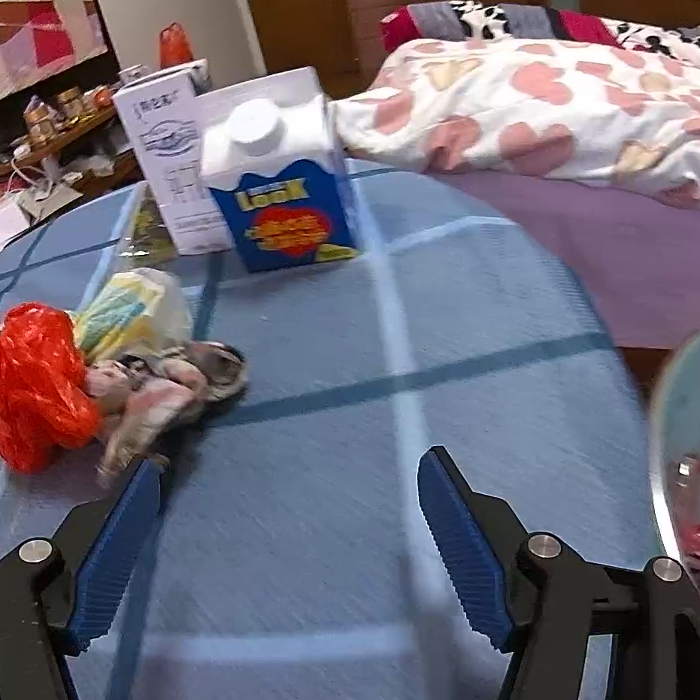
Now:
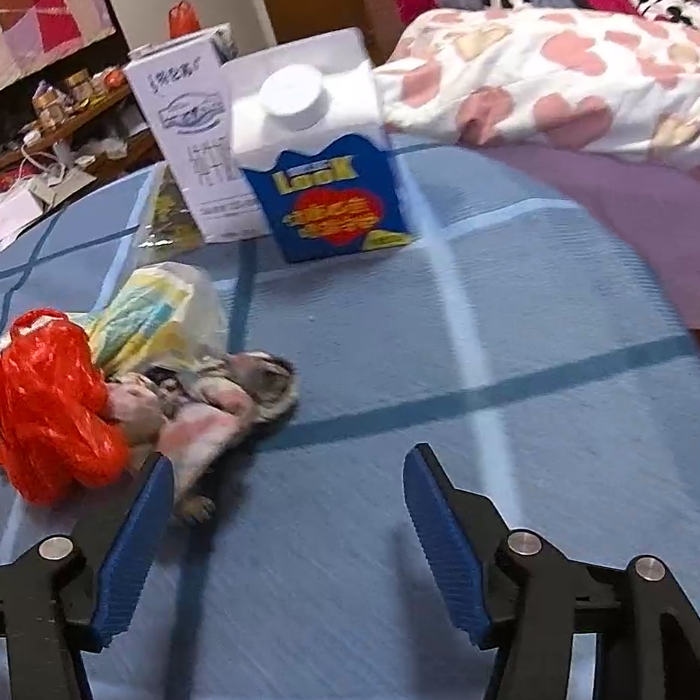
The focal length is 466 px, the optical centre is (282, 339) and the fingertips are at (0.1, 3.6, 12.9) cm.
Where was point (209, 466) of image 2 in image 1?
[166, 426]
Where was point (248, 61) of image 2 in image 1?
[218, 94]
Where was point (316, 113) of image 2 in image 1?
[273, 141]
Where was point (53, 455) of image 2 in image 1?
[38, 420]
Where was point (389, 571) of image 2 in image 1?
[318, 525]
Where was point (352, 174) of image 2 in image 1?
[304, 195]
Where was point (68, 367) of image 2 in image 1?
[55, 345]
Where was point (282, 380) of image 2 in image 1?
[234, 366]
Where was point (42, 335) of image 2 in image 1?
[34, 319]
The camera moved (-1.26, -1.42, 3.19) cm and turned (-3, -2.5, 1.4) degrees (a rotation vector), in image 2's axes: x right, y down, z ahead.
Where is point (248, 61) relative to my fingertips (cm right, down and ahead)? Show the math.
Match in image 1: (218, 94)
Lens distortion: too large to triangulate
Depth by eye ≈ 19.5 cm
Right of the camera ≈ -1.6 cm
Down from the camera ≈ -13.4 cm
Offset = (right, down, depth) - fingertips = (-1.6, -13.4, 19.5) - (0.1, 3.6, 12.9) = (-1.7, -17.0, 6.6) cm
Would the fingertips close on that exact spot? no
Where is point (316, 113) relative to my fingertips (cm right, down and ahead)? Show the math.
Match in image 1: (273, 141)
Lens distortion: too large to triangulate
Depth by eye ≈ 18.7 cm
Right of the camera ≈ 1.5 cm
Down from the camera ≈ -9.9 cm
Offset = (right, down, depth) - fingertips = (1.5, -9.9, 18.7) - (0.1, 3.6, 12.9) = (1.4, -13.5, 5.8) cm
Would the fingertips close on that exact spot? no
